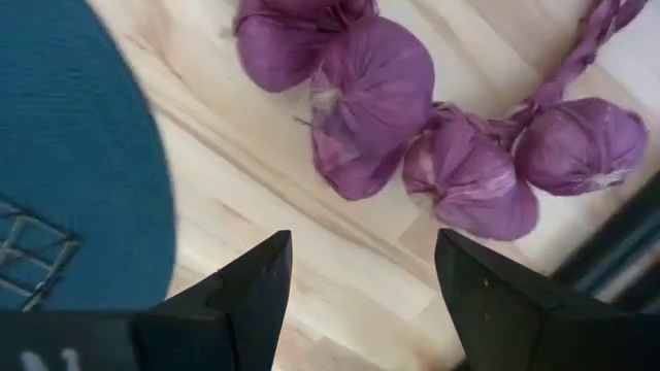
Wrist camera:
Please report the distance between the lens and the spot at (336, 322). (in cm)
24.2cm.
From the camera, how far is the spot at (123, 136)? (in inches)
7.6in.
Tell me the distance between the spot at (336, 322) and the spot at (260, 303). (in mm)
185mm.
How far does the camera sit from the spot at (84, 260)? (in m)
0.214m.
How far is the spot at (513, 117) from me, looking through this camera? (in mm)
188mm.
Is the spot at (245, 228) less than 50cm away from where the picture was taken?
Yep.
